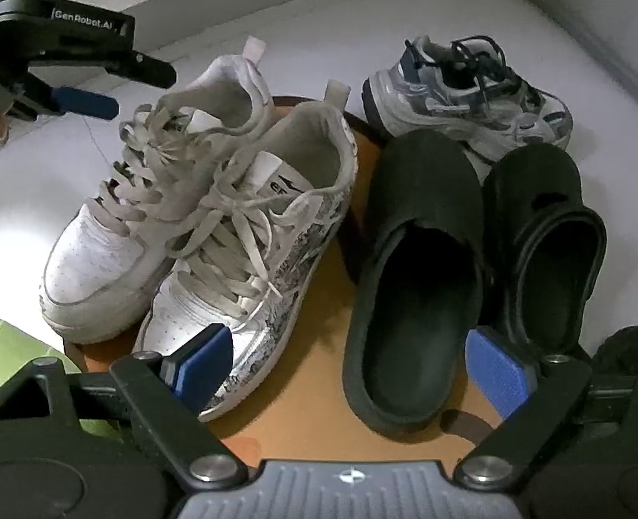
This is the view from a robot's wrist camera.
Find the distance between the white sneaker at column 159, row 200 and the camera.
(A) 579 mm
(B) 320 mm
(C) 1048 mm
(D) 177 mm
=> B
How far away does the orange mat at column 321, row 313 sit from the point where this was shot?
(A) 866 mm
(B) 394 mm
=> B
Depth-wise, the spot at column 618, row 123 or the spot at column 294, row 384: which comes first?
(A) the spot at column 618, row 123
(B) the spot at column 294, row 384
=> B
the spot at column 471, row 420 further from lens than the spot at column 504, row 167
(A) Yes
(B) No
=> B
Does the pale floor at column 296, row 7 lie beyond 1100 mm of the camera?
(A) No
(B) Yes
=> A
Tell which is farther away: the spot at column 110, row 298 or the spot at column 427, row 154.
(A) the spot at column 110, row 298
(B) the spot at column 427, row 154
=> B
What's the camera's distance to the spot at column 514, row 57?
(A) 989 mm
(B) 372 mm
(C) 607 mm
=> C
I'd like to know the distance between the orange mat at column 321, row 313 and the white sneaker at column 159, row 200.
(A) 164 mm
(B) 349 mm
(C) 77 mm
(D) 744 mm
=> A
